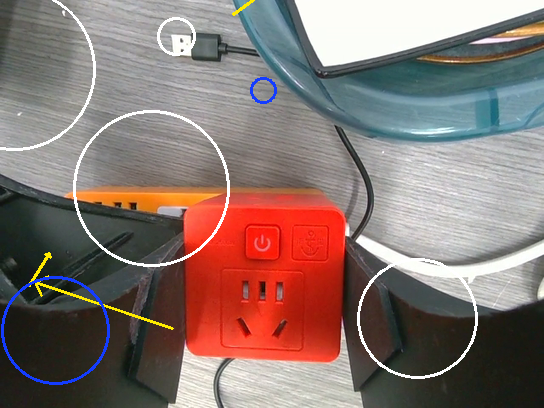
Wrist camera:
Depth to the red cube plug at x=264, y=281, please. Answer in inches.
4.7 in or so.
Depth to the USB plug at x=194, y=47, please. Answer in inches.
Maybe 7.9 in.
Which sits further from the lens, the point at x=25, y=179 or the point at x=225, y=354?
The point at x=25, y=179 is further away.
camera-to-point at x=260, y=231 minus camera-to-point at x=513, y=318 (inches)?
By about 3.0 in.
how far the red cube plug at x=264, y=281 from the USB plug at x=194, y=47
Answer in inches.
Roughly 6.1 in.
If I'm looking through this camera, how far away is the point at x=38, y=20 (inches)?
That's 8.3 in.
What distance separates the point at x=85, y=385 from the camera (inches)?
2.6 in or so.
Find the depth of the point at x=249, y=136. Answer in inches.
I'd estimate 8.2 in.
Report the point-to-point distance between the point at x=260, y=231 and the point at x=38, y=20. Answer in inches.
Close to 8.5 in.
